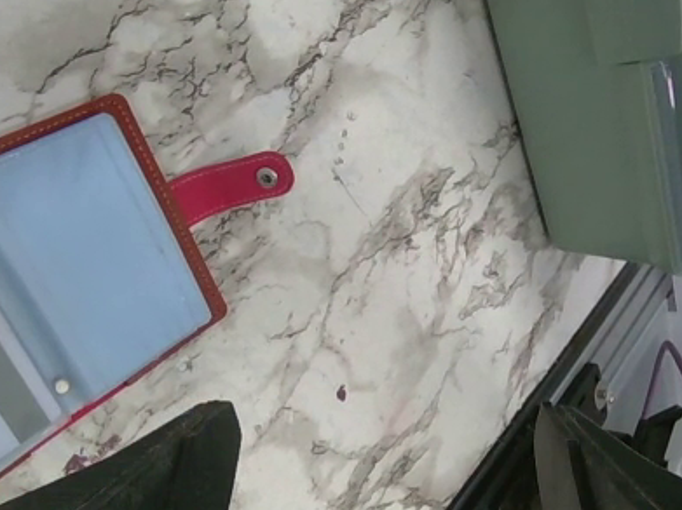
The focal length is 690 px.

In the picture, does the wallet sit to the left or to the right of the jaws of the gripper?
left
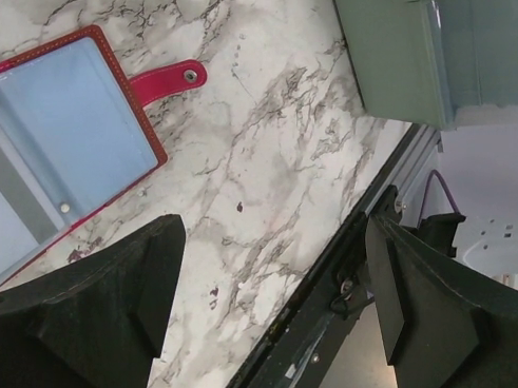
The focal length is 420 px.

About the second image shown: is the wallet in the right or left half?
left
